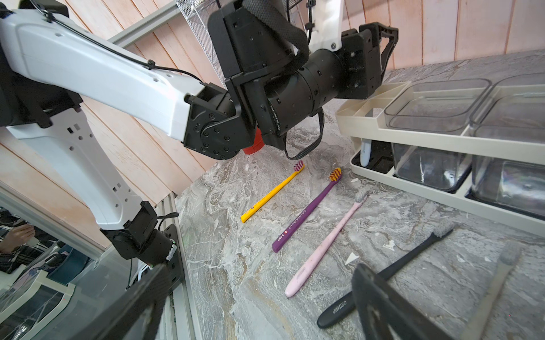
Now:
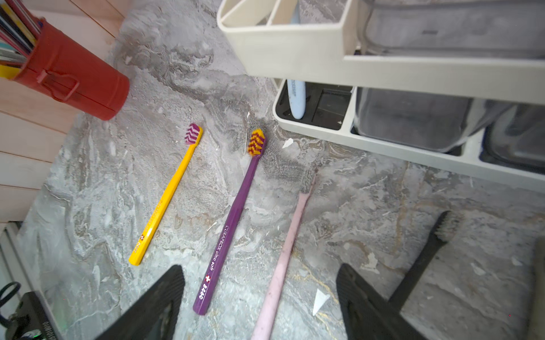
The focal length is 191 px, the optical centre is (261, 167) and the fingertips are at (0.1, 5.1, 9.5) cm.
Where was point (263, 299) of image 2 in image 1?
[315, 249]
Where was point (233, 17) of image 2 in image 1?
[341, 113]
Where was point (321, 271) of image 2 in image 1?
[356, 243]
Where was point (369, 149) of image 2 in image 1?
[404, 189]
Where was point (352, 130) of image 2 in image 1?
[393, 175]
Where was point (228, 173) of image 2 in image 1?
[313, 188]
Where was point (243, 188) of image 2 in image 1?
[320, 196]
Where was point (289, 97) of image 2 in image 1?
[361, 156]
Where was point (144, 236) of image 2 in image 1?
[252, 208]
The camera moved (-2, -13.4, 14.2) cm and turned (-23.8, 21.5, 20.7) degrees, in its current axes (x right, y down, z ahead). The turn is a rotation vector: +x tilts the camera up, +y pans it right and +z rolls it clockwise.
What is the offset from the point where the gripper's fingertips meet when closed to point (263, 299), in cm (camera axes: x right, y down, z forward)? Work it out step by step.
In image 1: (315, 249)
Lens distortion: small
Without the rotation = (315, 249) rotated by (23.8, -21.5, -20.7) degrees = (250, 155)
Parallax in y = 155 − 299 = -144 px
Pixels from centre = 155 − 167 = -12 px
Depth = (focal length × move down − pixels from centre × move ahead) / parallax = (191 × (-13.4) − (-12) × 14.2) / (-144) = (-2559.4 − (-170.4)) / (-144) = -2389 / (-144) = 16.6 cm
Right of the camera ≈ 0.2 cm
Down from the camera ≈ 10.7 cm
From the fingertips = (right, down, depth) − fingertips = (0.2, 10.7, 16.6) − (0.1, 5.1, 9.5) = (0.1, 5.6, 7.1) cm
Between the fingers? no
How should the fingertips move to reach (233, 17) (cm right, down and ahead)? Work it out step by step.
In image 1: (341, 113)
Lens distortion: small, but non-square pixels can throw off triangulation
Estimated depth ≈ 10.5 cm
Right of the camera ≈ -1.5 cm
Down from the camera ≈ -7.7 cm
From the fingertips = (right, down, depth) − fingertips = (-1.5, -7.7, 10.5) − (0.1, 5.1, 9.5) = (-1.6, -12.8, 1.0) cm
Between the fingers? no
